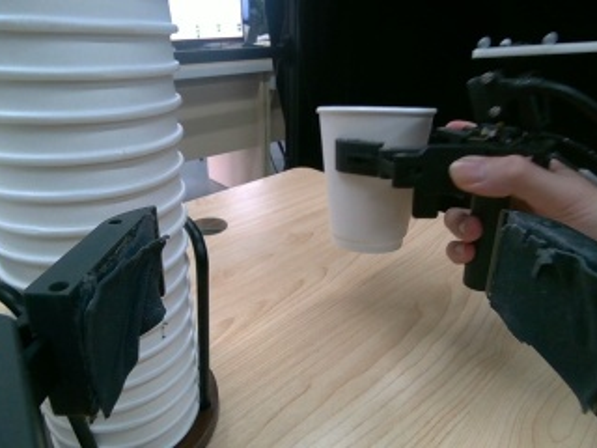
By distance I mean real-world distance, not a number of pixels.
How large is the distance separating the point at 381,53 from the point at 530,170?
4.215ft

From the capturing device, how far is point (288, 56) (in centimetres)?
157.7

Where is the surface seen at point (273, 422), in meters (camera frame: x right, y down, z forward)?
(-0.016, 0.125, 0.254)

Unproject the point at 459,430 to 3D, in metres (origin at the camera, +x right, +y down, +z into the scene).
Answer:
(0.099, 0.127, 0.251)

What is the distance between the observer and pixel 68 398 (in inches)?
2.75

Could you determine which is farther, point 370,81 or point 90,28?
point 370,81

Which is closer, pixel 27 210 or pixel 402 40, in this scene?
pixel 27 210

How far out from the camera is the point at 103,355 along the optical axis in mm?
72

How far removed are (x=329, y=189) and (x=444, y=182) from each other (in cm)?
9.7

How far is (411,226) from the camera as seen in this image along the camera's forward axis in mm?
507

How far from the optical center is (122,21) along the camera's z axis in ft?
0.45

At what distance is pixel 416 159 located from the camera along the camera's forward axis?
245 mm

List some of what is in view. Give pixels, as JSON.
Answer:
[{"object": "cup", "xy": [374, 183]}]

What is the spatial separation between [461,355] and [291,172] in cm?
44.3

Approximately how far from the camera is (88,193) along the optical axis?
147 mm

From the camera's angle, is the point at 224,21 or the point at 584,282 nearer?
the point at 584,282

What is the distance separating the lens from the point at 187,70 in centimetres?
166.0

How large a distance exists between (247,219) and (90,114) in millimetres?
384
